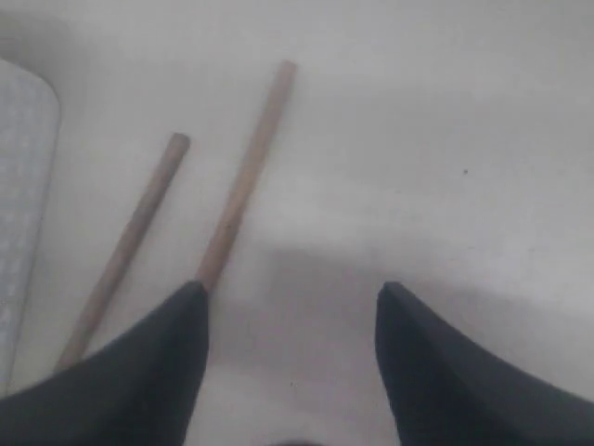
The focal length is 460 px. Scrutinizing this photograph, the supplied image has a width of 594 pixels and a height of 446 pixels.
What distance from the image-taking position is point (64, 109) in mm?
196

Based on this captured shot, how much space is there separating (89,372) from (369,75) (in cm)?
13.7

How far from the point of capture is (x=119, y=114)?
192 millimetres

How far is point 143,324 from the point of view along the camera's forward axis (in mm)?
90

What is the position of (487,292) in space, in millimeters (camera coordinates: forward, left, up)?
(160, -67, -31)

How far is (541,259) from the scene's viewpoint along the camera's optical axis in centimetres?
15.7

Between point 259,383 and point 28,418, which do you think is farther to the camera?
point 259,383

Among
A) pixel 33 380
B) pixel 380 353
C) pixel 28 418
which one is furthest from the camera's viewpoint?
pixel 33 380

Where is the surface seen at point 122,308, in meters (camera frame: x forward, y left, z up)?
(0.191, 0.072, -0.044)

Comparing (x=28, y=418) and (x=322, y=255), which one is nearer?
(x=28, y=418)

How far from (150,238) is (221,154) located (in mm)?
45

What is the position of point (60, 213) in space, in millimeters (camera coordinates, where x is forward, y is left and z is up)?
(197, 100, -5)

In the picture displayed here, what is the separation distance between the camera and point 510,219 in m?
0.159

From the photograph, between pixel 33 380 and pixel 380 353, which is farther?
pixel 33 380

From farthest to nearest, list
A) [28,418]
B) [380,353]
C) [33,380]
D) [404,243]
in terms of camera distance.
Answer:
[33,380]
[404,243]
[380,353]
[28,418]

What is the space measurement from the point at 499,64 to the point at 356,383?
12.5 cm

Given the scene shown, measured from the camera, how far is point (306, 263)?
175mm

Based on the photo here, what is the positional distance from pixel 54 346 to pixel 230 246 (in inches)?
3.55

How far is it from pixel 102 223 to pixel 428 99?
0.458 ft

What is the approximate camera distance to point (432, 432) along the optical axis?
81 mm

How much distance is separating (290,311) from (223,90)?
0.299ft

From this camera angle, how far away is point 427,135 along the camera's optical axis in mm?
166

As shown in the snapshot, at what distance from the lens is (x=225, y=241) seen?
0.181 meters
